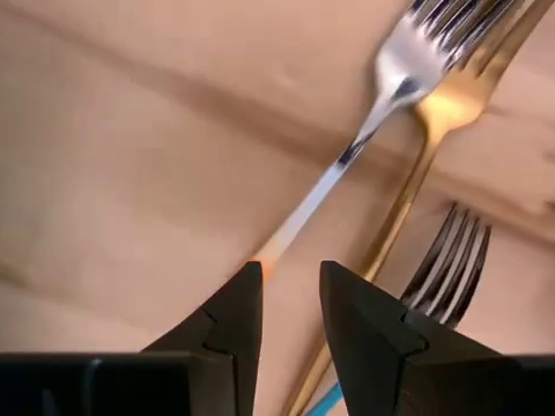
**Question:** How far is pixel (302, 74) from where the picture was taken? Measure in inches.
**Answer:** 5 inches from the camera.

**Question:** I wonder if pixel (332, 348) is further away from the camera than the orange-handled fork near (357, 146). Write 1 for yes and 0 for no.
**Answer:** 0

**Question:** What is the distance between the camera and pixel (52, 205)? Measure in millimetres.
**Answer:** Somewhere near 126 millimetres.

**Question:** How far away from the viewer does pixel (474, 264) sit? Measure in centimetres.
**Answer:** Close to 14 centimetres.

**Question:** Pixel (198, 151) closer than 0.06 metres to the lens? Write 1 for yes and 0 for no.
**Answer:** 0

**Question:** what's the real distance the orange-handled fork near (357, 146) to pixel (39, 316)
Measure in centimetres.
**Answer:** Around 13 centimetres, point to point.

